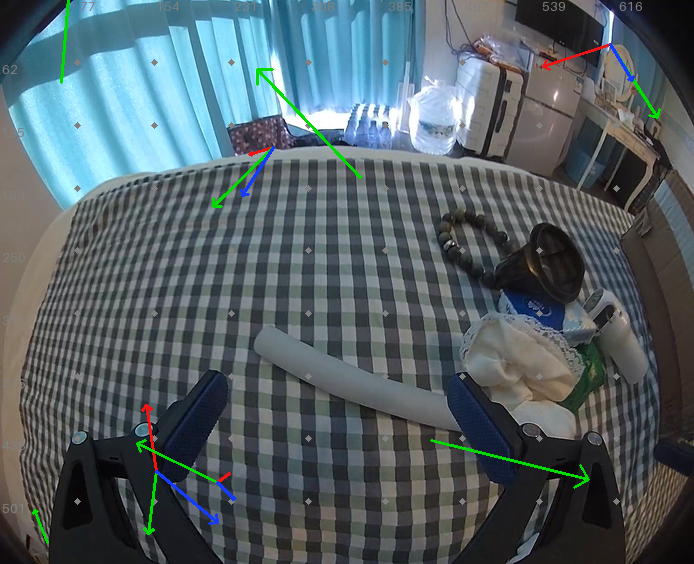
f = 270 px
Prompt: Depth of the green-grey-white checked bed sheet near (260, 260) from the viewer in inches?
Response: 8.1 inches

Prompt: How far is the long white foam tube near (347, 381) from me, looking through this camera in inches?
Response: 6.2 inches

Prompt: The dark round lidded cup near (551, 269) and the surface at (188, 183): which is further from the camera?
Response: the surface at (188, 183)

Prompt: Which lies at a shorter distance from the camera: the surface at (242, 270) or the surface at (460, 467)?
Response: the surface at (460, 467)

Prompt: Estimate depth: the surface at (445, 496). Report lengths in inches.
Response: 4.7 inches

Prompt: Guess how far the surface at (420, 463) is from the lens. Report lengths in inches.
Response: 5.3 inches

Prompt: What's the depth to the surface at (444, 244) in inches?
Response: 7.9 inches

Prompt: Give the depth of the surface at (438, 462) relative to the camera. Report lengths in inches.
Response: 5.2 inches

